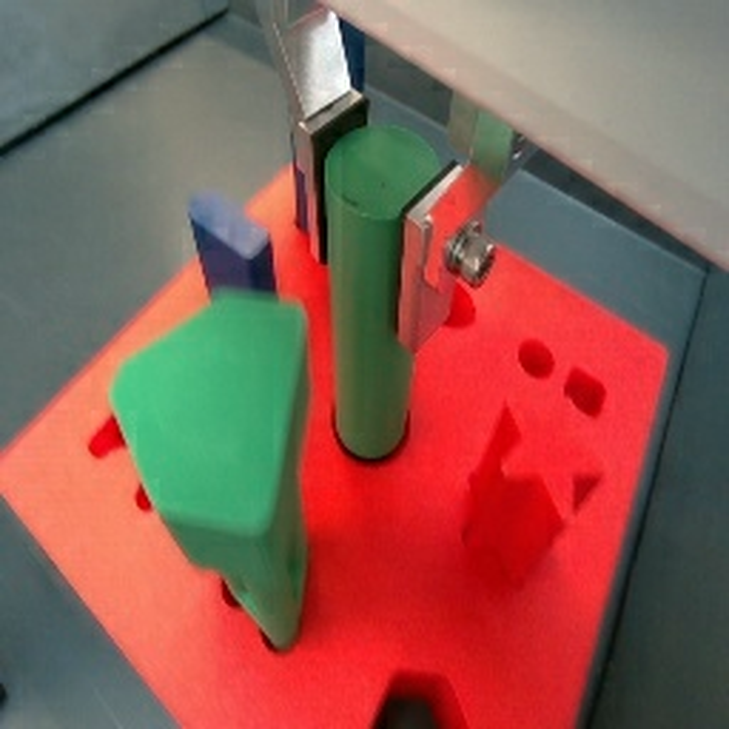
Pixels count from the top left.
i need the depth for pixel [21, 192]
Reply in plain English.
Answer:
About 0.345m.
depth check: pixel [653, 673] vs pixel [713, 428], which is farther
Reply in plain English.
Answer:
Pixel [713, 428] is deeper.
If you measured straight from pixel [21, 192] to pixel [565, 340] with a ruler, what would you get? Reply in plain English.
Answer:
0.399m
